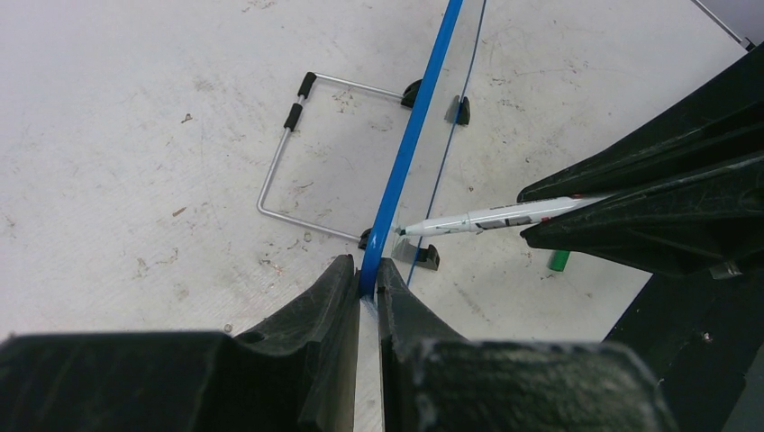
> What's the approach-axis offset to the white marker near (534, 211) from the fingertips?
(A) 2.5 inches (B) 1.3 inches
B
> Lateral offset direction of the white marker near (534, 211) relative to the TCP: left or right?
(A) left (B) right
B
